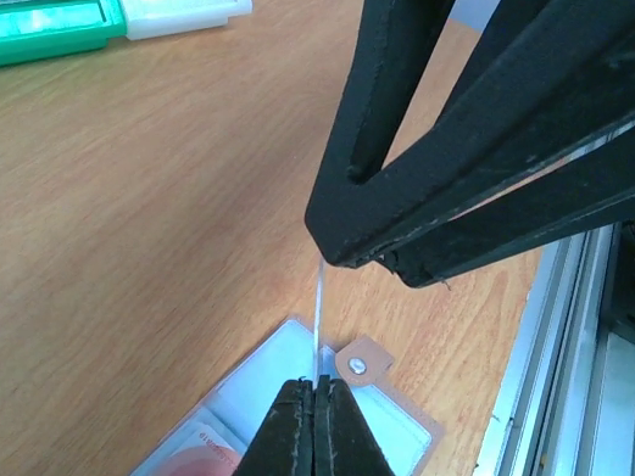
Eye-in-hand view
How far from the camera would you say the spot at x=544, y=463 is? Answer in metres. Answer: Maybe 0.26 metres.
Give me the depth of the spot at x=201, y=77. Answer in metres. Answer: Around 0.41 metres.
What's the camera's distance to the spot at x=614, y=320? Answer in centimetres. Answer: Looks like 31 centimetres.
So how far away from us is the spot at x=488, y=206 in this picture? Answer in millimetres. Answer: 94 millimetres or so.
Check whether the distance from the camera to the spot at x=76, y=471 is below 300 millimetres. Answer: yep
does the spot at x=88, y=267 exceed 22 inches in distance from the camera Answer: nope
